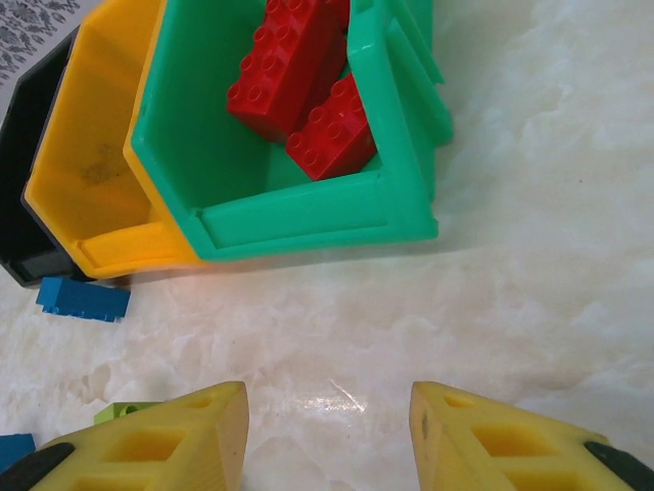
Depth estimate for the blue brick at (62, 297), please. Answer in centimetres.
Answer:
26.0
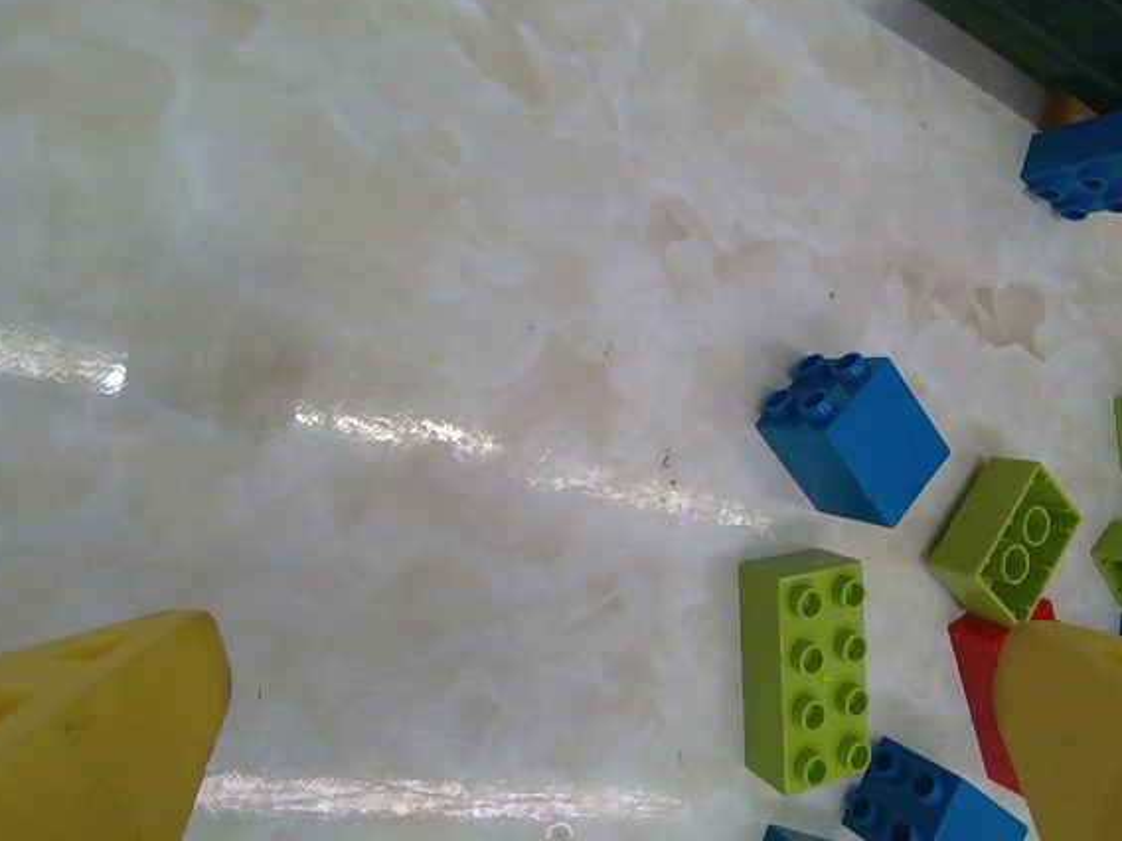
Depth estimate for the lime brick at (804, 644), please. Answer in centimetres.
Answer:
22.0
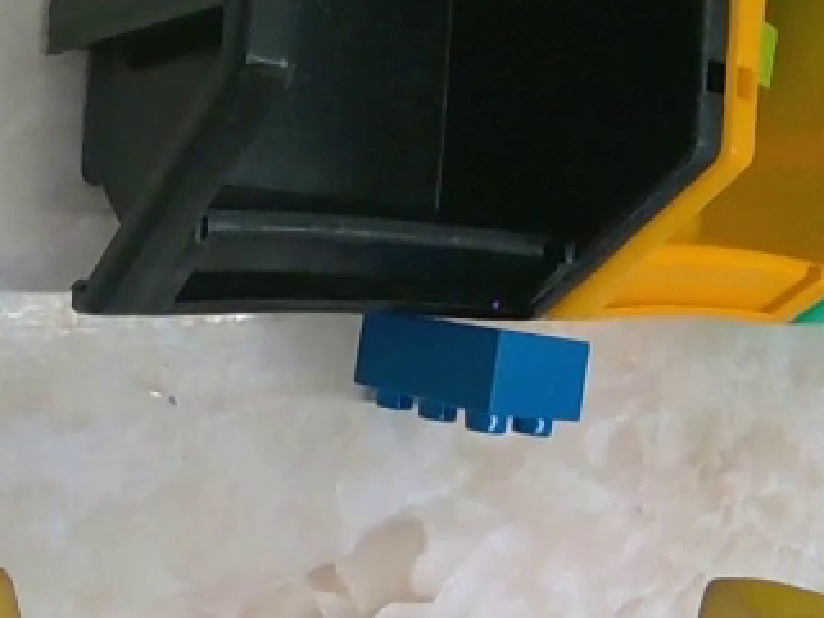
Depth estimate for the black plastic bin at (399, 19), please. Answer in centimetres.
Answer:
25.9
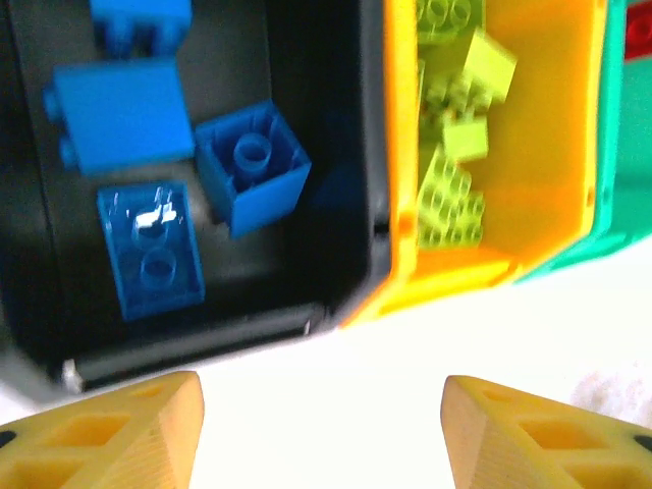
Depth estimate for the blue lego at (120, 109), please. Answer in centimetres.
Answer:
13.4
